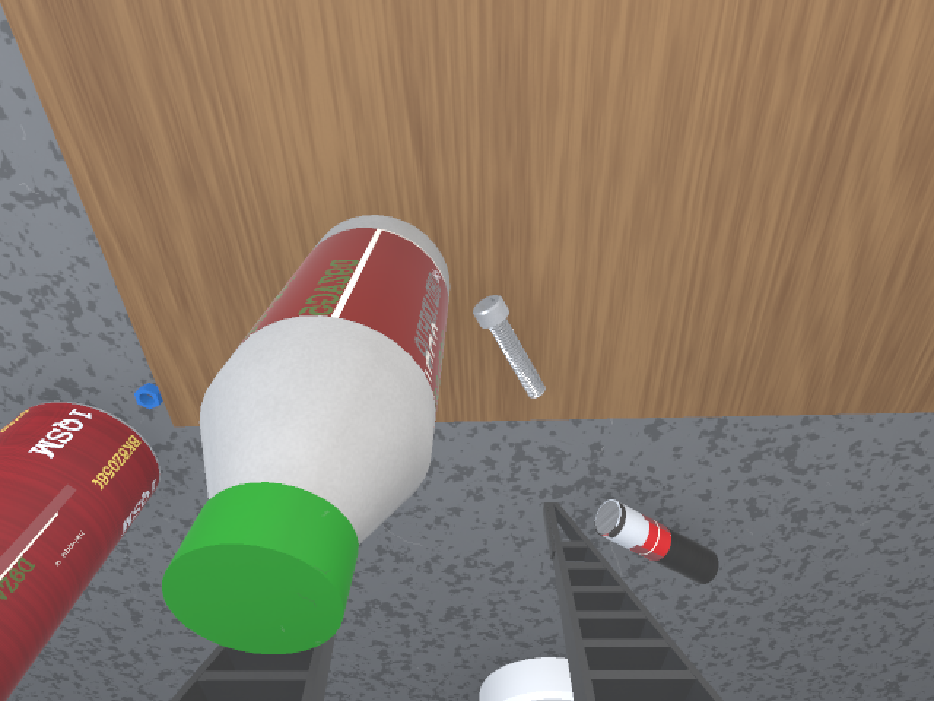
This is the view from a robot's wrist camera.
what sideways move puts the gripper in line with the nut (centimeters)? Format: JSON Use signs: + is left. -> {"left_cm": 13.5}
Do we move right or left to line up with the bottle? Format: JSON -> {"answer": "left"}
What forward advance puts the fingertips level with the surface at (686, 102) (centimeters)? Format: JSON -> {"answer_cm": 7.8}
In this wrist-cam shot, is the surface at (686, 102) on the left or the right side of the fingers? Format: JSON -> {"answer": "right"}
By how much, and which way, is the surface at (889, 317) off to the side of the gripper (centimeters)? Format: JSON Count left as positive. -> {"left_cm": -16.9}
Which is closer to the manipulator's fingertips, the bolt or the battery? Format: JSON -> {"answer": "bolt"}
